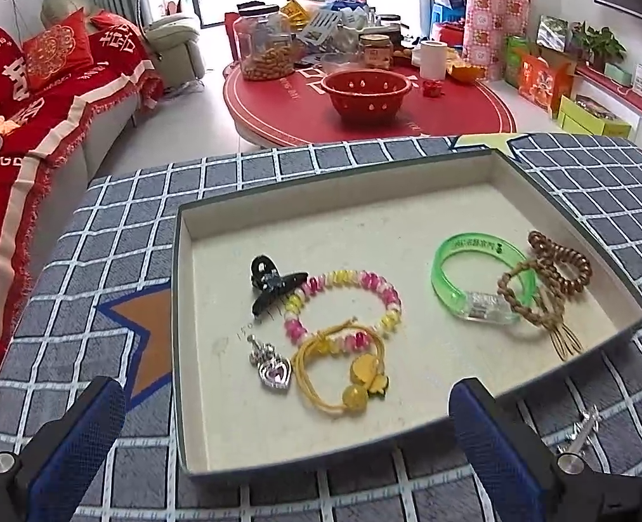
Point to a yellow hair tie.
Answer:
(340,370)

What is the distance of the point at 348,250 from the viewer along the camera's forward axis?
0.288 metres

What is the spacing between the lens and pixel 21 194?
76.9cm

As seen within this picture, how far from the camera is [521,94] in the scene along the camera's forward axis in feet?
6.686

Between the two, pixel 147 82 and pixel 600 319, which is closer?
pixel 600 319

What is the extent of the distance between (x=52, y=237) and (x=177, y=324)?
991mm

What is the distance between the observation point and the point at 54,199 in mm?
927

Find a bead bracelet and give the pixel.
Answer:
[346, 300]

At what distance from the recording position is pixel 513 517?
0.065 meters

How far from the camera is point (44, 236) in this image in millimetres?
874

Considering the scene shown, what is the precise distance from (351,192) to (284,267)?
9.0 cm

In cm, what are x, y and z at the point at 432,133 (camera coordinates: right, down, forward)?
(21.4, -24.1, 69.5)

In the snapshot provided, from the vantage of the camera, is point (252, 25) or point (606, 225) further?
point (252, 25)

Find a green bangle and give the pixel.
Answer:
(476,268)

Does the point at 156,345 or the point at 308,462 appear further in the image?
the point at 156,345

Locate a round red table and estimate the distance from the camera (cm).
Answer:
[452,117], 75.5 cm

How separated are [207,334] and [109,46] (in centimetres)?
197.6

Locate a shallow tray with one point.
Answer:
(219, 459)

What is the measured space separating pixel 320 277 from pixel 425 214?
0.380ft

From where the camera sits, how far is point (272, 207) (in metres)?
0.311

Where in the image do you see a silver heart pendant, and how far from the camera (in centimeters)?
[273,370], 21.4 centimeters

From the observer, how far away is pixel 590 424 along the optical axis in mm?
170

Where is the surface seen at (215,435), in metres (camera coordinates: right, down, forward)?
(-0.055, 0.094, 0.189)
